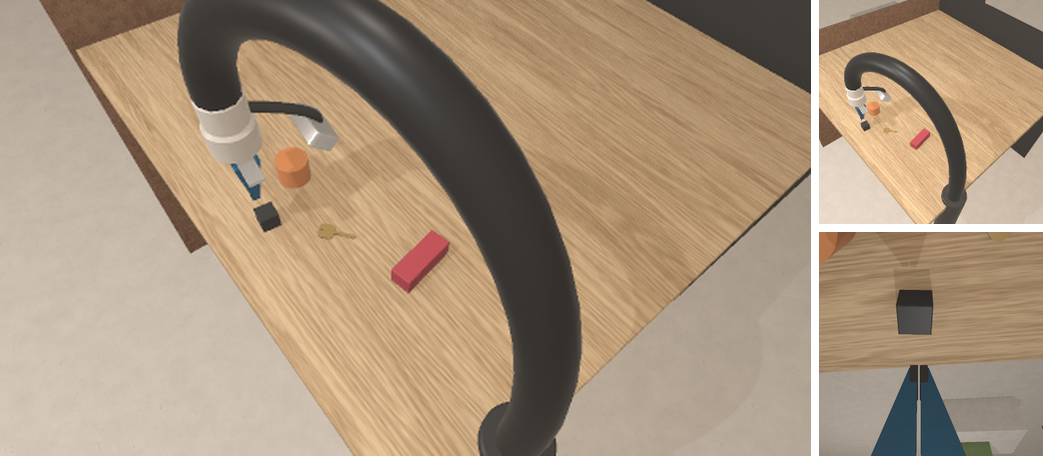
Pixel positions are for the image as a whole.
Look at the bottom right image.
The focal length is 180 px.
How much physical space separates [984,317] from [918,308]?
7.5cm

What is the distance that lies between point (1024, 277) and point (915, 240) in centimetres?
9.4

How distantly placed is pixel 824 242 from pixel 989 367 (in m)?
1.379

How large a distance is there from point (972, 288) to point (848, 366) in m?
0.173

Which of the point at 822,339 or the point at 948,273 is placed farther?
the point at 822,339

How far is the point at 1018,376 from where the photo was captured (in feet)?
4.721

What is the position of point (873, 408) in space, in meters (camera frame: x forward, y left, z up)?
(1.727, 0.572, -0.636)

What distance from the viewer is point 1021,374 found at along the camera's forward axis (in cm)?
143.2

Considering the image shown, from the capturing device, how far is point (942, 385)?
4.933 feet

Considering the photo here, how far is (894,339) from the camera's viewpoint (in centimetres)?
19.3

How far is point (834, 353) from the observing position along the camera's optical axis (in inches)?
8.05

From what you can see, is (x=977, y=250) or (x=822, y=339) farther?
(x=822, y=339)

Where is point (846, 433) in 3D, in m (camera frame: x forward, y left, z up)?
(2.121, 1.036, -1.104)

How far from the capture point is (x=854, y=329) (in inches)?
7.19

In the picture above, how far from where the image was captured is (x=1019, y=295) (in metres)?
0.164

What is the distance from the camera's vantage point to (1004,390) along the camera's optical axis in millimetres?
1571
